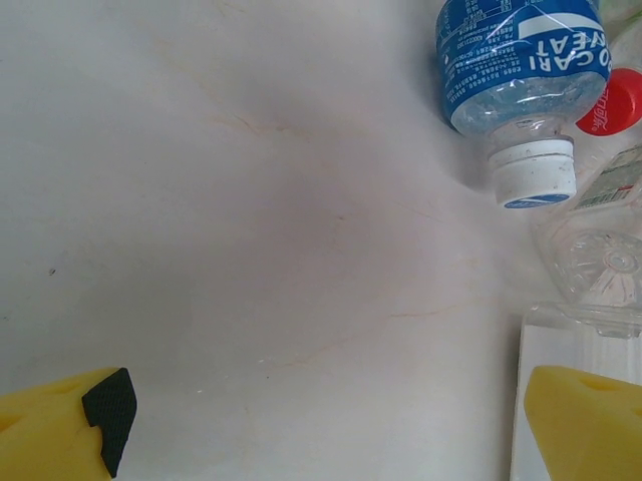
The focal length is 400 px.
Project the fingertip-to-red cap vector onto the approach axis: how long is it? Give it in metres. Approx. 0.126 meters.
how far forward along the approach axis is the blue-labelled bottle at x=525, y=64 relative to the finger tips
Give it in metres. About 0.094 meters, forward only.
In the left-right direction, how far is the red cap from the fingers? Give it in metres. From here, 0.138 meters right.
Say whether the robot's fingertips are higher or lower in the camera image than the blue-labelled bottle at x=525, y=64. In the camera image, the robot's fingertips appear lower than the blue-labelled bottle at x=525, y=64.
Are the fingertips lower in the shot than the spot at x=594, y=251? Yes.
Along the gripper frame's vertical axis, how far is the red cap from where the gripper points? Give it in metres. 0.046 meters up relative to the gripper axis.
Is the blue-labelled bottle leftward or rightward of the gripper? Going by the photo, right.
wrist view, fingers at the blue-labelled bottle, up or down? Shift up, then it points at the blue-labelled bottle.
